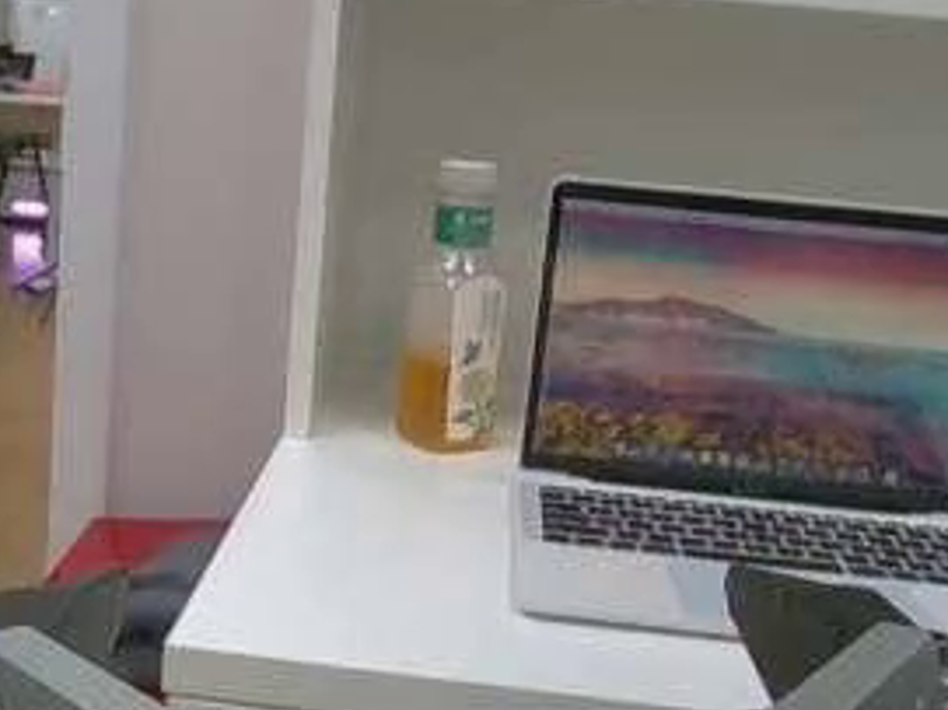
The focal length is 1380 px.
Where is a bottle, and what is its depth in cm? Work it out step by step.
Position in the image: (453, 330)
Endpoints: (442, 450), (466, 161)
Size in pixels = √((466 − 442)² + (450 − 161)²) = 290 px
Real size ≈ 20.2 cm
Distance = focal length × real size / size in pixels = 1380 × 20.2 / 290 = 96.1 cm
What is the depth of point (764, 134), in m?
1.14
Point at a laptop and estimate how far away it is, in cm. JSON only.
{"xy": [771, 382], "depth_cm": 86.3}
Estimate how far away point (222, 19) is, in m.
1.18
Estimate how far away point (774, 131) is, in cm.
113.5
